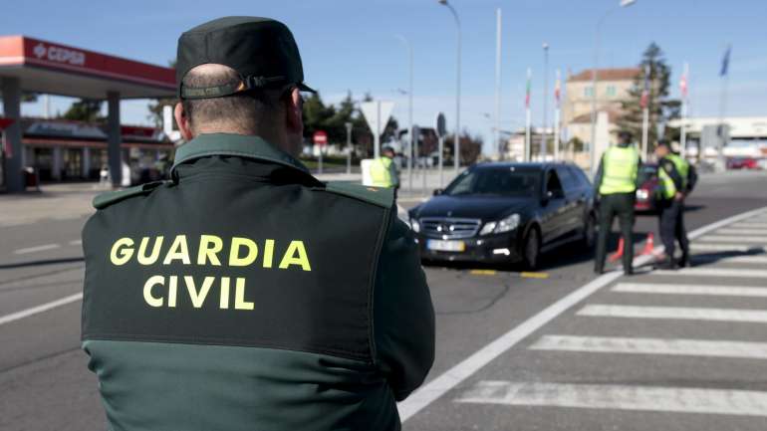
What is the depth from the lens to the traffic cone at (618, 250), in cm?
1130.5
